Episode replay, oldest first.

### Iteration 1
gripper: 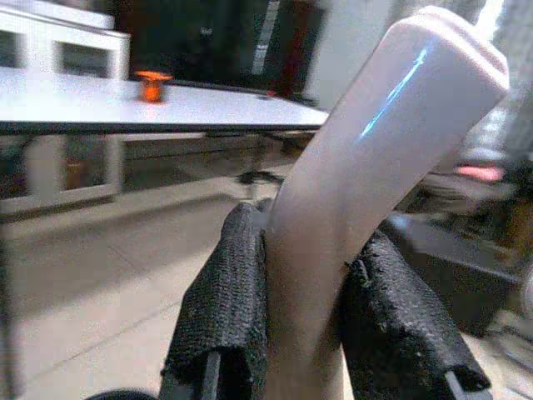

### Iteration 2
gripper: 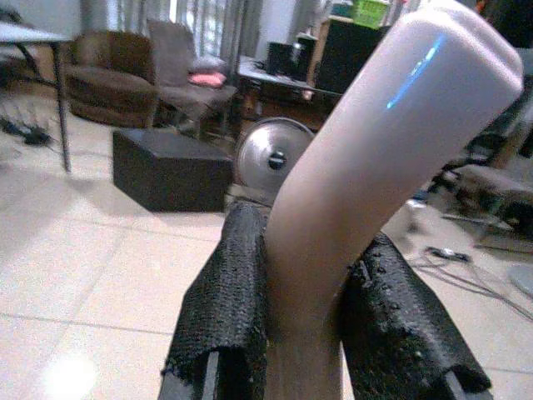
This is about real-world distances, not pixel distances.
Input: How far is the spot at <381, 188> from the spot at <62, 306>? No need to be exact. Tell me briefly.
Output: Straight line: 117cm.
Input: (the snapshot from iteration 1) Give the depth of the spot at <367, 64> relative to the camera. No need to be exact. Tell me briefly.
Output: Roughly 7cm from the viewpoint.
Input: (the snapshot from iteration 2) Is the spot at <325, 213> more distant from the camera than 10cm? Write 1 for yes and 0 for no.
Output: 0
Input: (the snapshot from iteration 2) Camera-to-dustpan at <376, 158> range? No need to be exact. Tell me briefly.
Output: Roughly 6cm from the viewpoint.
